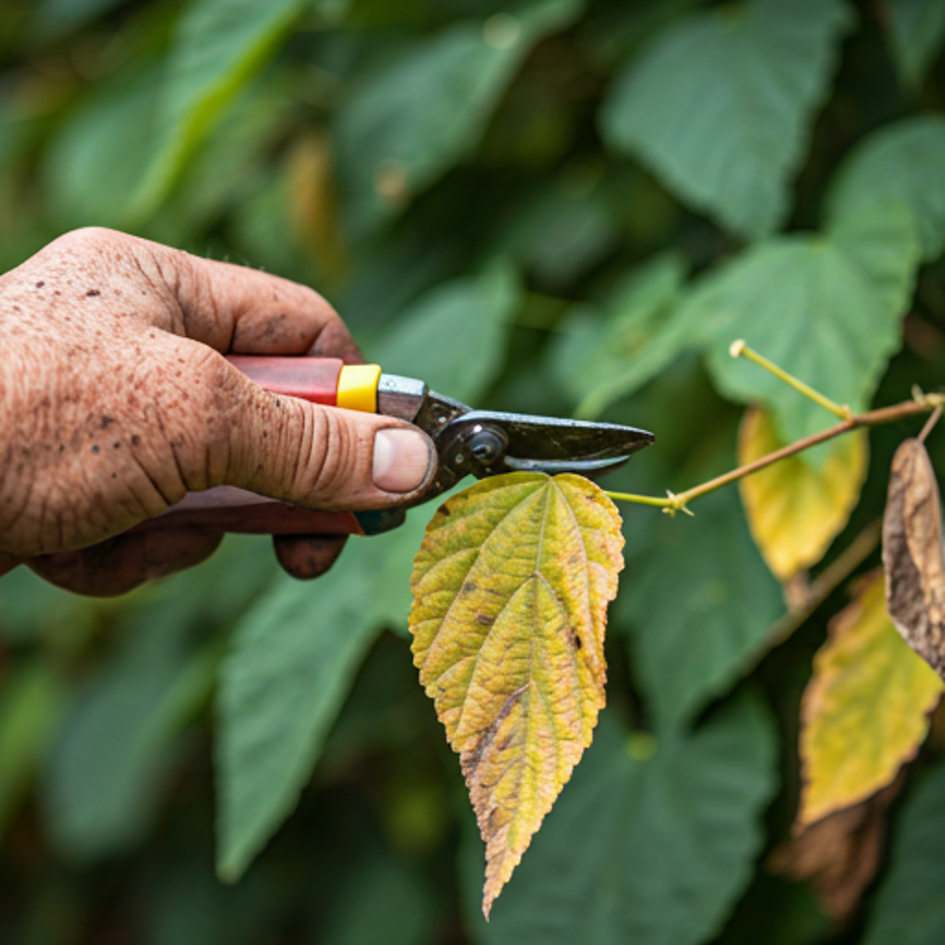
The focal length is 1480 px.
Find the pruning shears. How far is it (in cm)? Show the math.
Position in the image: (423, 410)
Edge pixels: (146, 525), (652, 436)
Span in pixels = sqrt((652 - 146)^2 + (525 - 436)^2) = 514 px
True span ≈ 15.5 cm
Depth = focal length * true span / span in pixels = 1480 * 15.5 / 514 = 44.6 cm
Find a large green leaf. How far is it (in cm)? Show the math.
Position in the image: (298, 683)
Edge pixels: (220, 872), (419, 510)
Span in pixels = sqrt((419 - 220)^2 + (872 - 510)^2) = 413 px
True span ≈ 16.5 cm
Depth = focal length * true span / span in pixels = 1480 * 16.5 / 413 = 59.1 cm
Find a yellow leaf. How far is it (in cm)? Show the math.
Position in the image: (517, 643)
Edge pixels: (488, 916), (525, 473)
Span in pixels = sqrt((525 - 488)^2 + (916 - 473)^2) = 445 px
True span ≈ 12.2 cm
Depth = focal length * true span / span in pixels = 1480 * 12.2 / 445 = 40.6 cm
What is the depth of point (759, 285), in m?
0.546
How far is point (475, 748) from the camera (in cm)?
39.4
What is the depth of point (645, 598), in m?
0.596
